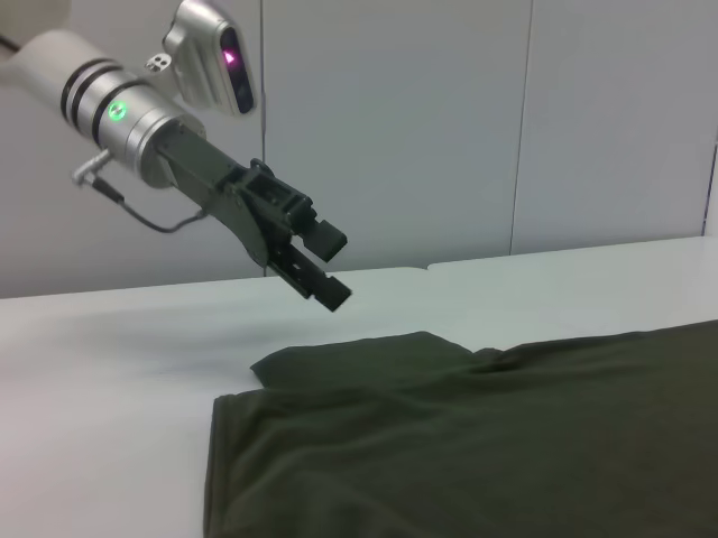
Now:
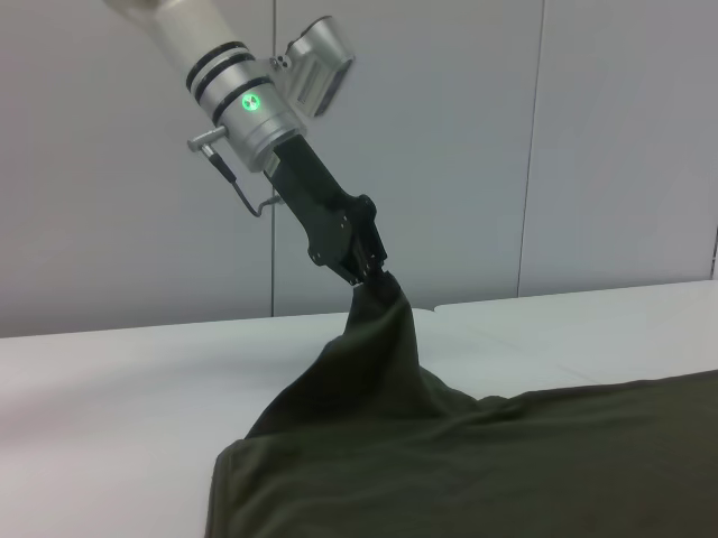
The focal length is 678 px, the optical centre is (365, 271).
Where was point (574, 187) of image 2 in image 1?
[569, 144]
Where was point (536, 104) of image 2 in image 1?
[532, 59]
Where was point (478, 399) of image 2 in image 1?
[474, 352]
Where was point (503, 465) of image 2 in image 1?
[500, 412]
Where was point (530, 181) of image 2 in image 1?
[524, 137]
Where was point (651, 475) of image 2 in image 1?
[646, 421]
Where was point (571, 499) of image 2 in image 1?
[568, 443]
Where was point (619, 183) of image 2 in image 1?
[614, 140]
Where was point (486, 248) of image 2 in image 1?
[480, 206]
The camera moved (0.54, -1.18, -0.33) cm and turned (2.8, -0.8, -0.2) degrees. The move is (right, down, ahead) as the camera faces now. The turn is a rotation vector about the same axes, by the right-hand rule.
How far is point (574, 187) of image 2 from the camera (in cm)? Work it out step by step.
Match in image 1: (569, 144)
Lens distortion: small
Without the rotation = (569, 144) rotated by (-2.8, 0.8, 0.2) degrees = (578, 178)
Parallax in y = 178 - 187 = -9 px, too small to triangulate
Depth by eye ≈ 105.2 cm
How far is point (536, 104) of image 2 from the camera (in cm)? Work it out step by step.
Match in image 1: (532, 59)
Lens distortion: small
Without the rotation = (532, 59) rotated by (-2.8, 0.8, 0.2) degrees = (540, 95)
Parallax in y = 95 - 104 = -9 px, too small to triangulate
Depth by eye ≈ 99.6 cm
